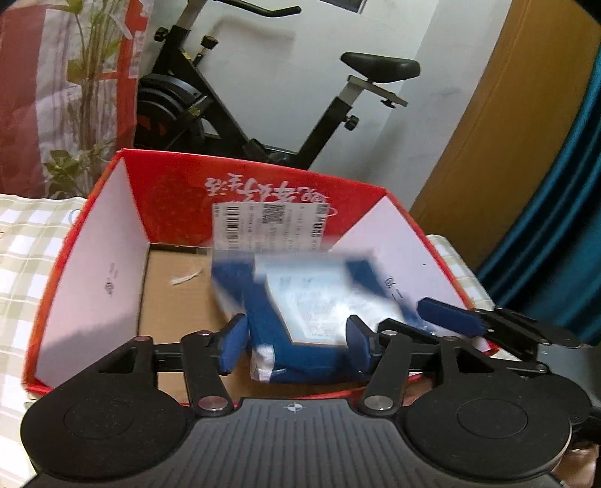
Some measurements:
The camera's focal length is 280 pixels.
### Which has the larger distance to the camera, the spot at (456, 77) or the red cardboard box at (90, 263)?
the spot at (456, 77)

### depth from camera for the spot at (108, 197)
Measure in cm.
about 18.7 centimeters

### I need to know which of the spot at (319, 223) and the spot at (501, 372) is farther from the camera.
the spot at (319, 223)

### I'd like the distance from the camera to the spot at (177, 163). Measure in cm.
about 24.3 centimeters

